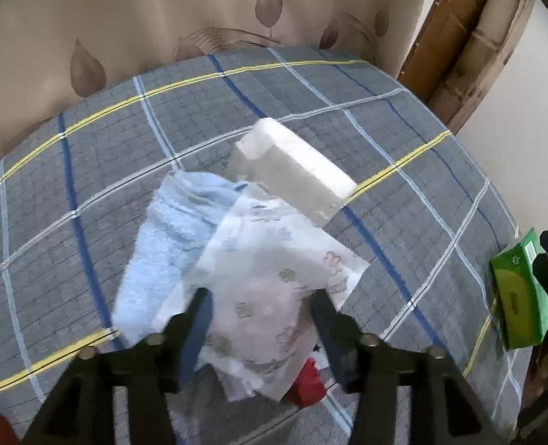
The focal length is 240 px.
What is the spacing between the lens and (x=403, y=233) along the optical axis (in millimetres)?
200

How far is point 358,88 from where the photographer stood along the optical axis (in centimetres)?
31.3

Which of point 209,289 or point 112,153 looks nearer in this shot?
point 209,289

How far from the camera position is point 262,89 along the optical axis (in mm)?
259

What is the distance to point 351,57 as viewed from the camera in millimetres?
381

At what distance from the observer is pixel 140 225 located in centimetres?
16.1

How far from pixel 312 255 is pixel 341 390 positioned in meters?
0.106

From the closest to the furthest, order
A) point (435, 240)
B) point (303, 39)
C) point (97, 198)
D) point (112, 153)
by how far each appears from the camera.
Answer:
1. point (97, 198)
2. point (112, 153)
3. point (435, 240)
4. point (303, 39)

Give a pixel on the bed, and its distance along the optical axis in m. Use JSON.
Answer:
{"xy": [71, 178], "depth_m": 0.163}

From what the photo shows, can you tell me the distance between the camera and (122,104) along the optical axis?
20.3cm

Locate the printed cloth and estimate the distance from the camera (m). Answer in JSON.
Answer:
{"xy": [281, 268], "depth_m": 0.108}

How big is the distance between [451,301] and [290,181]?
0.198m

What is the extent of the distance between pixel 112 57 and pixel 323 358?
350 millimetres

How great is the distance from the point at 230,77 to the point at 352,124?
16.1 cm

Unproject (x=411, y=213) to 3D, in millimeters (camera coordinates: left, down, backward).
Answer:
(-139, -10, -214)

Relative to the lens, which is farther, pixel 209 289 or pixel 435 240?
pixel 435 240

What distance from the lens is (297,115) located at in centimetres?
24.8

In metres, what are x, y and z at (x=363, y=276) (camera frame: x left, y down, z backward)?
(-0.071, 0.042, -0.174)

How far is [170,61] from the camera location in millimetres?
239
